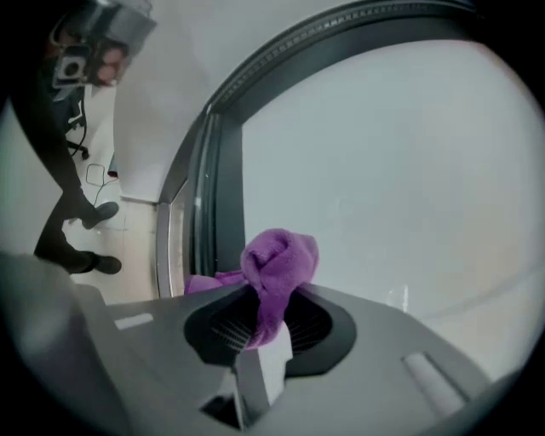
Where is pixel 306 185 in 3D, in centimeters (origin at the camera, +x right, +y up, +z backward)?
(4.6, 4.3, -16.9)

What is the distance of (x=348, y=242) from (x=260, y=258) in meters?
0.10

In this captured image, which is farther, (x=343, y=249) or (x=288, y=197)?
(x=288, y=197)

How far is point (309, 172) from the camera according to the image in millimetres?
168

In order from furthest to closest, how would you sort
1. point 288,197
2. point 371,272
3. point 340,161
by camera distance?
1. point 288,197
2. point 340,161
3. point 371,272

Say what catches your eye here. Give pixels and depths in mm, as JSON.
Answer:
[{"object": "bunched purple cloth", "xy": [278, 259], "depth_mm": 84}]

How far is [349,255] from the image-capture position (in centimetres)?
12.9

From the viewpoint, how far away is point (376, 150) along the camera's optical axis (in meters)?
0.12

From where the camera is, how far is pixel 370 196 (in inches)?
4.83

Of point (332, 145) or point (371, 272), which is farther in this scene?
point (332, 145)

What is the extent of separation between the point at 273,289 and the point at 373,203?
13.3 centimetres

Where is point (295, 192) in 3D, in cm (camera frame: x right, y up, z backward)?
(3.2, 3.5, -17.8)

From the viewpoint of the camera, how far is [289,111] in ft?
0.64

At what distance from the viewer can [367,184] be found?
0.12 metres

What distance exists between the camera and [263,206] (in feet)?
0.68

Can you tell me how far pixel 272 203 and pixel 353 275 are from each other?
147 mm

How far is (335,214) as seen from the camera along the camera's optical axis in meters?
0.14

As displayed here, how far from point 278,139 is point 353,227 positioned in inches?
7.27
